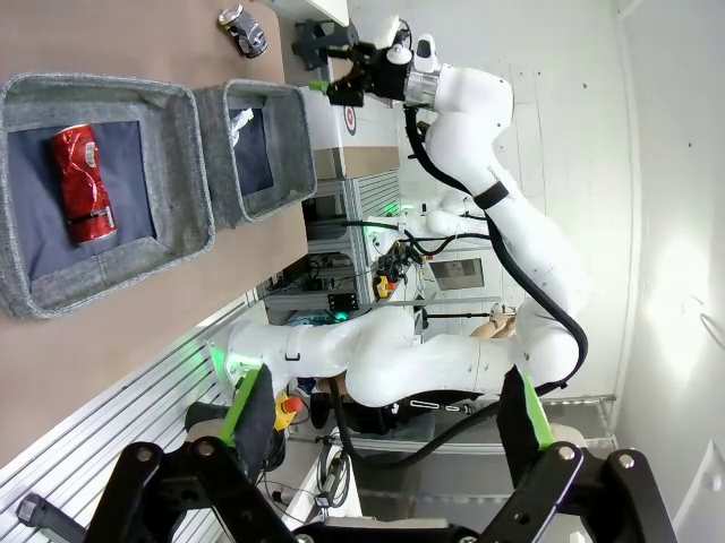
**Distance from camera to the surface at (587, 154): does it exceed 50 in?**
yes

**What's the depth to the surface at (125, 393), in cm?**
around 58.5 cm

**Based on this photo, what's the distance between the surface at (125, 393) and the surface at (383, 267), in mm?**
around 1519 mm

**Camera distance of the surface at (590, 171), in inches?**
around 113.1 in

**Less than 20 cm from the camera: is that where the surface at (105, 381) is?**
no

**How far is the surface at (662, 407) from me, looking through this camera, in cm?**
around 233.2 cm

